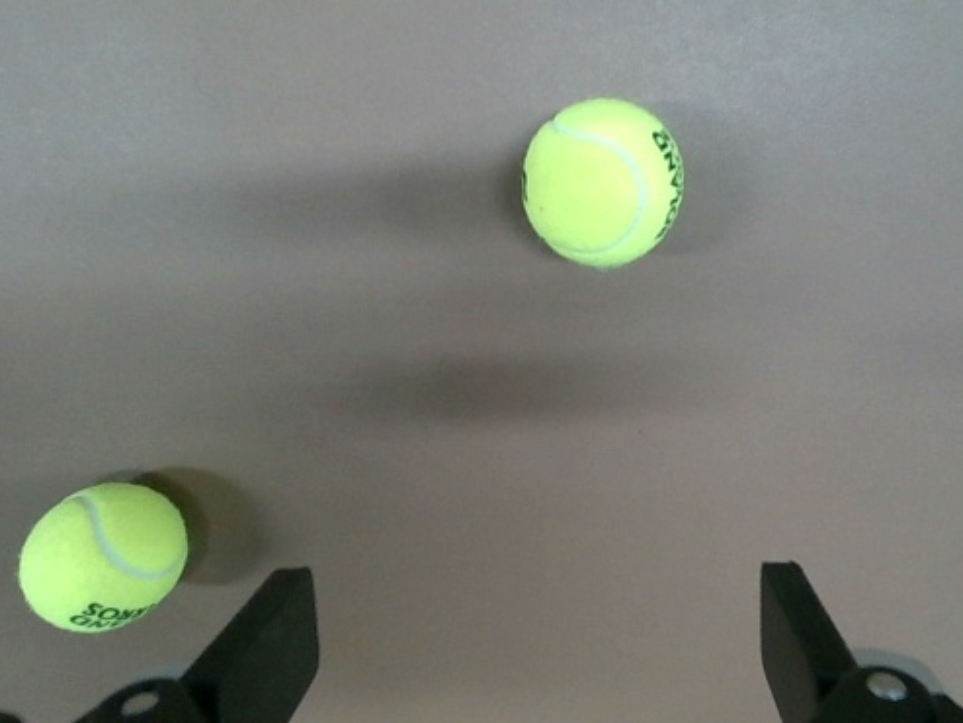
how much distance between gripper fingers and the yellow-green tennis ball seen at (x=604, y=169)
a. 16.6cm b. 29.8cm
a. 16.6cm
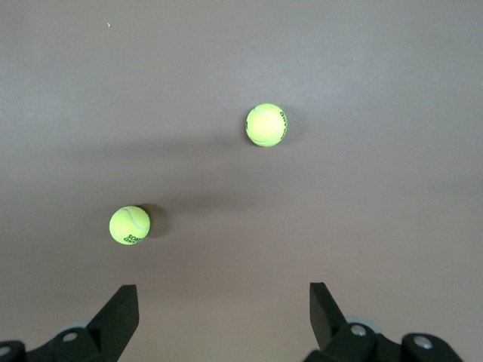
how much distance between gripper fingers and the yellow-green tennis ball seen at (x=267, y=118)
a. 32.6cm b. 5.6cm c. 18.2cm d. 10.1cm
a. 32.6cm
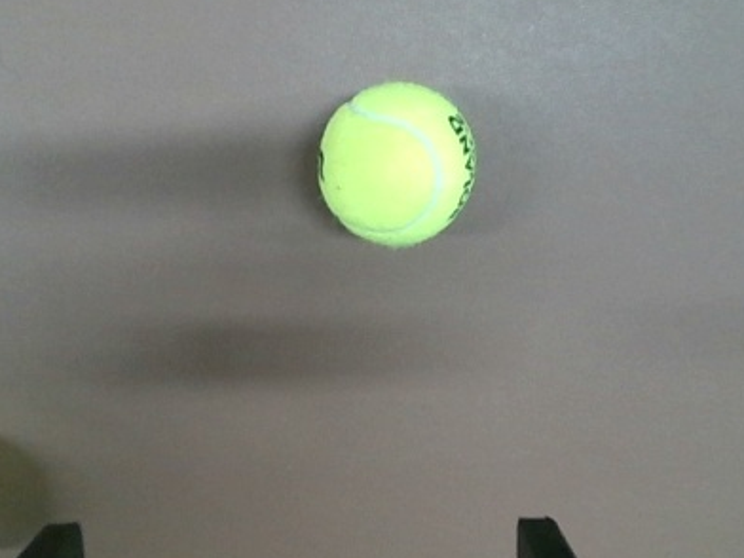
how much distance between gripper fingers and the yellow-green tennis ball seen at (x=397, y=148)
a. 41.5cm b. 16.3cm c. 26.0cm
b. 16.3cm
